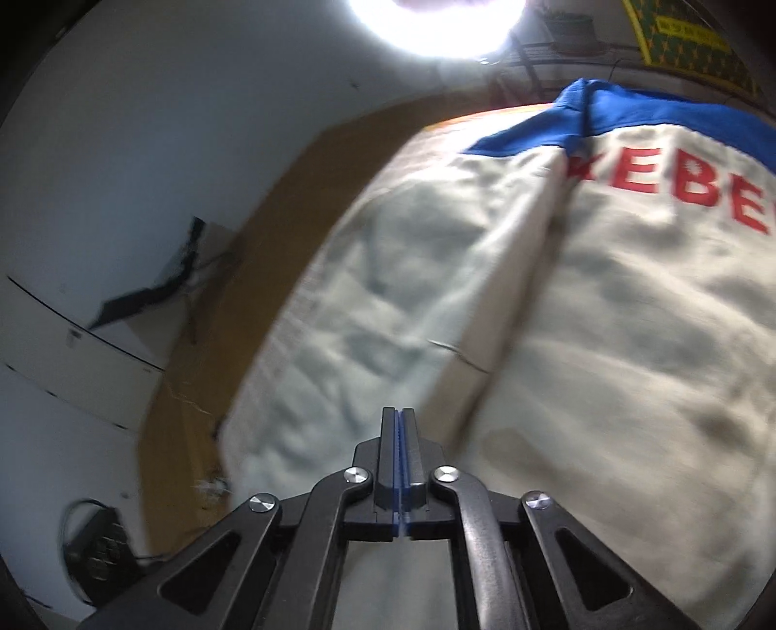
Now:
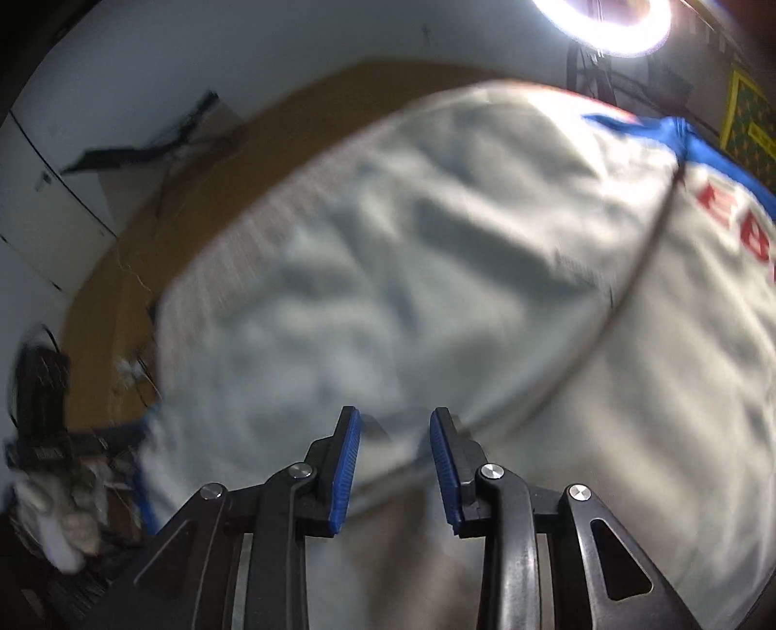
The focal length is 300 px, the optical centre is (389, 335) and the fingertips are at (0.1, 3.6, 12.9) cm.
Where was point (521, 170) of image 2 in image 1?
[416, 259]
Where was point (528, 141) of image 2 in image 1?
[416, 220]
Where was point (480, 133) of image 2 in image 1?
[379, 233]
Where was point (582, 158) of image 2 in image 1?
[462, 214]
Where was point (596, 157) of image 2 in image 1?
[476, 203]
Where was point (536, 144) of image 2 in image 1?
[422, 220]
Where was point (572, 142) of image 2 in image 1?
[452, 198]
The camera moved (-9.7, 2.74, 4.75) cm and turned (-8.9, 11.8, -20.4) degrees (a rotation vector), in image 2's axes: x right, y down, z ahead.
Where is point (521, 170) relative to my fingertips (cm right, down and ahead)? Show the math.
Same point in image 1: (416, 259)
Lens distortion: too large to triangulate
Depth by eye ≈ 18.2 cm
Right of the camera ≈ 9.8 cm
Down from the camera ≈ -12.2 cm
Offset = (right, down, depth) − fingertips = (9.8, -12.2, 18.2) − (0.1, 3.6, 12.9) = (9.7, -15.8, 5.3) cm
Between the fingers? no
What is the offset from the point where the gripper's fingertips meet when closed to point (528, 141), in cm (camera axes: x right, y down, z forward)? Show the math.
Same point in image 1: (416, 220)
Lens distortion: too large to triangulate
Depth by eye ≈ 18.6 cm
Right of the camera ≈ 11.4 cm
Down from the camera ≈ -15.8 cm
Offset = (right, down, depth) − fingertips = (11.4, -15.8, 18.6) − (0.1, 3.6, 12.9) = (11.3, -19.4, 5.7) cm
Between the fingers? no
